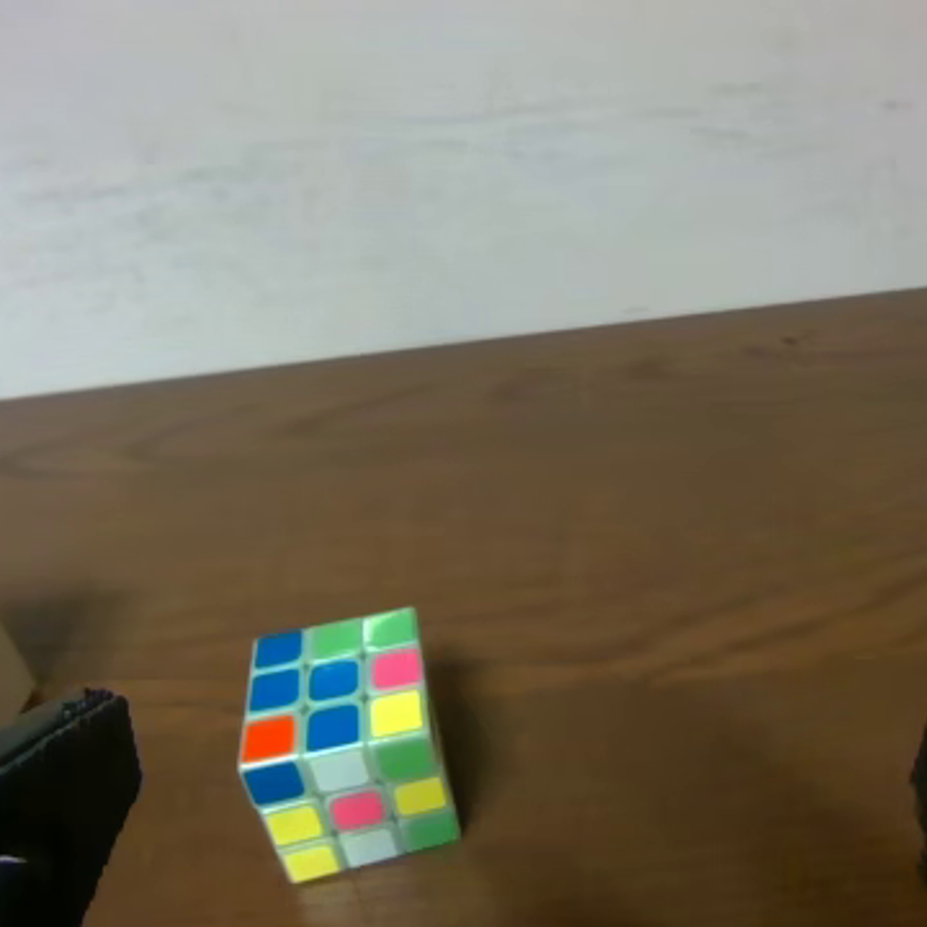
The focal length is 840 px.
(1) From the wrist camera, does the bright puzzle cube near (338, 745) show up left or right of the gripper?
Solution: Left.
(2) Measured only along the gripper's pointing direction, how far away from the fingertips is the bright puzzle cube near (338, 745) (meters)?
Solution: 0.112 meters.
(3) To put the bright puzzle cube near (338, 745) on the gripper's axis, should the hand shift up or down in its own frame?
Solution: Down.
